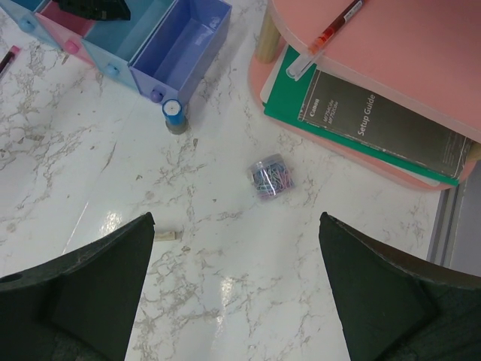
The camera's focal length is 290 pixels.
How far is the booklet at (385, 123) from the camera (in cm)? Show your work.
Real size: about 25.8 cm
Endpoints: (306, 93), (467, 155)
Size in pixels = sqrt((467 - 306)^2 + (155 - 93)^2) = 173 px
Depth = focal length * real size / size in pixels = 290 * 25.8 / 173 = 43.2 cm
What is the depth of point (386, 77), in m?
0.288
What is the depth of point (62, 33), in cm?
40.4
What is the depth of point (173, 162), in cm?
45.0
